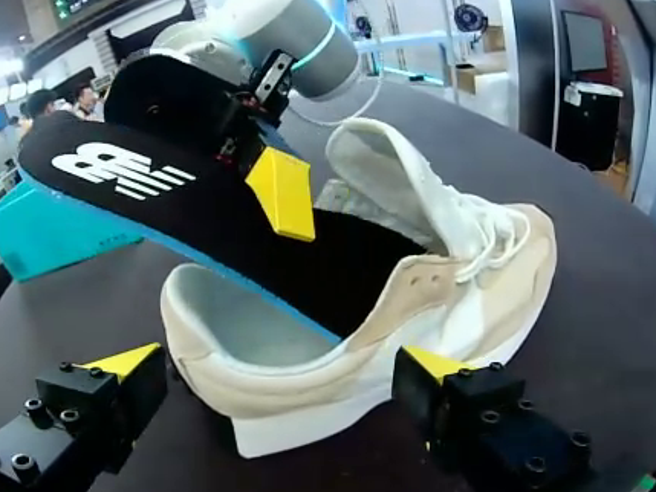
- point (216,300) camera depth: 16 centimeters
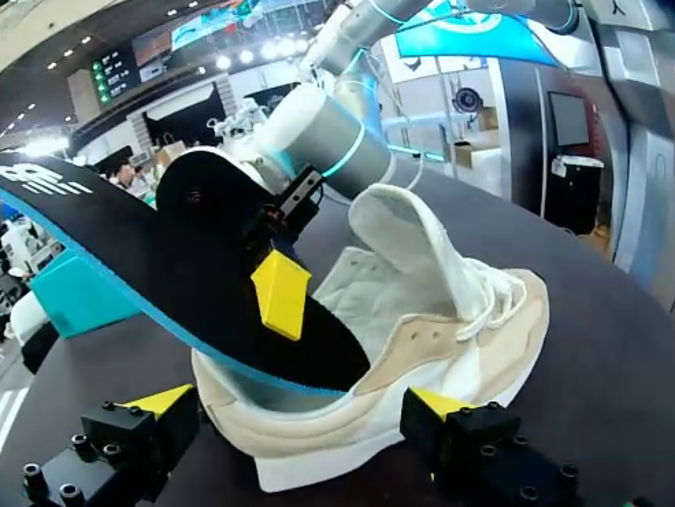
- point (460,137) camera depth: 210 centimeters
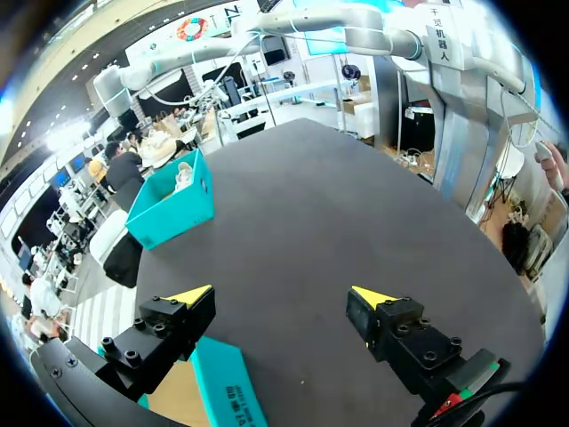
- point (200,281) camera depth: 42 centimeters
